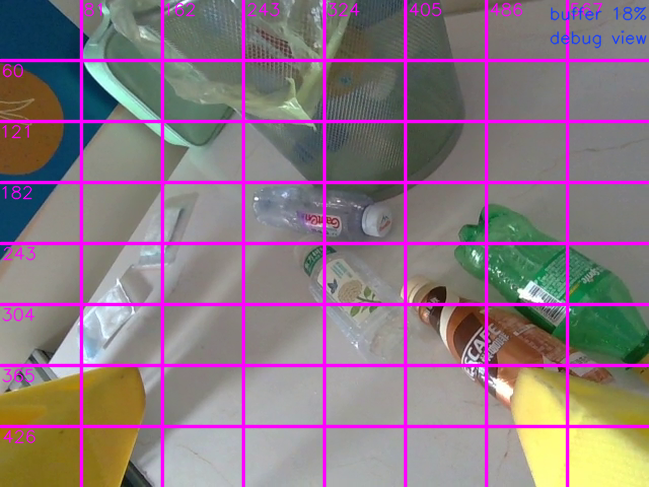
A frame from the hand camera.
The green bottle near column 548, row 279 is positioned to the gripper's right.
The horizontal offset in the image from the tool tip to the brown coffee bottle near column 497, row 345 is 12 centimeters right.
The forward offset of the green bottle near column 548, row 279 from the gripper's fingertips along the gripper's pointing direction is 17 centimeters.
